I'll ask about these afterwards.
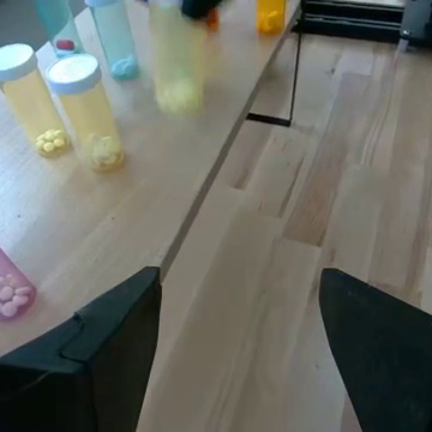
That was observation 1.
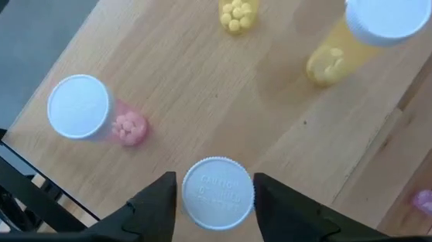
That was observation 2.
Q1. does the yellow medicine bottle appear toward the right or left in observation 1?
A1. Left.

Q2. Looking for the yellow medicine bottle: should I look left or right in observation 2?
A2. Right.

